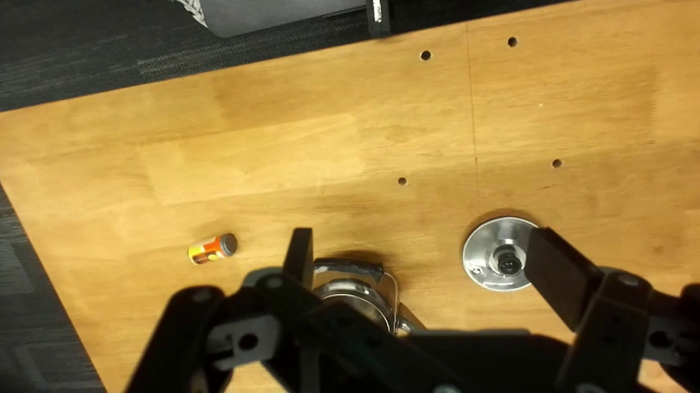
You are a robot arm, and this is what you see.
Query: Estimate how far from the lens the spot at (375,60) is.
Result: 40.6 centimeters
Query: Let me know whether the kettle is farther from the camera than 25 centimeters. (yes/no)
Result: yes
Query: Distance from the spot at (625,72) to the spot at (243,90)?
Result: 38.1 centimeters
Query: Find the distance between the small orange-yellow cylinder and the camera.
Result: 48.7 centimeters
Query: Estimate how far from the lens the lid at (495,246) is.
Result: 45.1 centimeters
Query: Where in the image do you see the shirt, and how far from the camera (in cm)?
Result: I can't see the shirt here.
